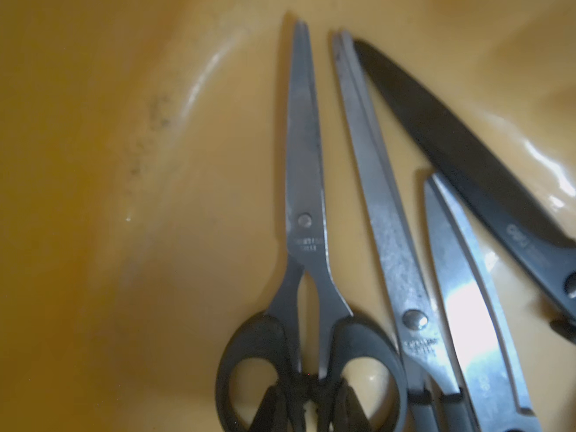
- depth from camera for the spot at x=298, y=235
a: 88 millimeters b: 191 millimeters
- a: 88 millimeters
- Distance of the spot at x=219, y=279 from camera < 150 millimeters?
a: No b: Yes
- b: Yes
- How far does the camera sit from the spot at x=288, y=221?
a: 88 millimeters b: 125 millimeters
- a: 88 millimeters
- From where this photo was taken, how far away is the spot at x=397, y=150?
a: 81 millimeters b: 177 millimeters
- a: 81 millimeters
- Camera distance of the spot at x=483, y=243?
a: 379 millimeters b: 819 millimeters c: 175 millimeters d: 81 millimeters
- d: 81 millimeters
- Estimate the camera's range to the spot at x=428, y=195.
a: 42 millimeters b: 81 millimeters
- b: 81 millimeters
